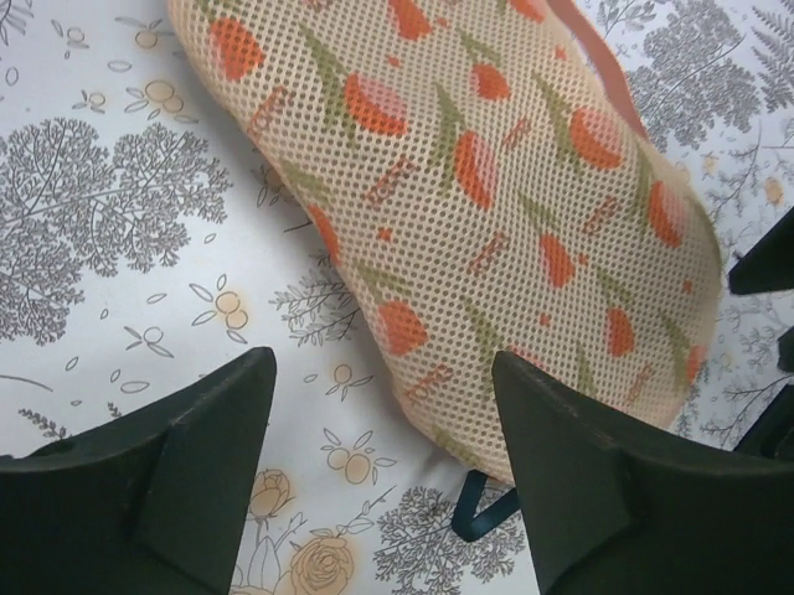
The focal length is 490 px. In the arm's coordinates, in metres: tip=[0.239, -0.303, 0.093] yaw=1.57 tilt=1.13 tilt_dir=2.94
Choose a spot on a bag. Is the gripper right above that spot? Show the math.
Bag: pixel (494, 207)
Spot straight below the gripper: (322, 374)
Error right in the image ~ 0.052 m
Error up in the image ~ 0.063 m
Image right, in the arm's axes = (cos(yaw), sin(yaw)) = (cos(1.57), sin(1.57)) = (0.001, 1.000)
Image up, in the arm's axes = (-sin(yaw), cos(yaw)) = (-1.000, 0.001)
Move = error right * image right + error up * image up = 0.052 * (0.001, 1.000) + 0.063 * (-1.000, 0.001) = (-0.063, 0.052) m
Goal = tip + move = (0.239, -0.303) + (-0.063, 0.052) = (0.176, -0.251) m
Distance to move = sqrt((-0.063)**2 + 0.052**2) = 0.082 m
Lined up (within 0.02 m)? 0.082 >= 0.02, so no
